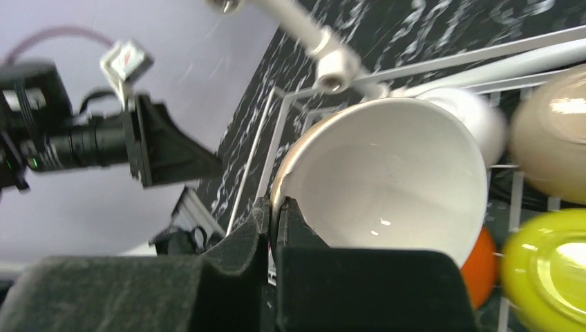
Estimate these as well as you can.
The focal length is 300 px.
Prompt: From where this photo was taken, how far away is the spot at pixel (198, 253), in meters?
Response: 0.537 m

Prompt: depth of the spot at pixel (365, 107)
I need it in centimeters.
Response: 13.3 cm

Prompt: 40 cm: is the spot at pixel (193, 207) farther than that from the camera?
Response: yes

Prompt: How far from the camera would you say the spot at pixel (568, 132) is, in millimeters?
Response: 211 mm

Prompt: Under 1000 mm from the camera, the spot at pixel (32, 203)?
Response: yes

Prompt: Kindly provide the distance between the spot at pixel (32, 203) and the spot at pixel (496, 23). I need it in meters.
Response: 0.894 m

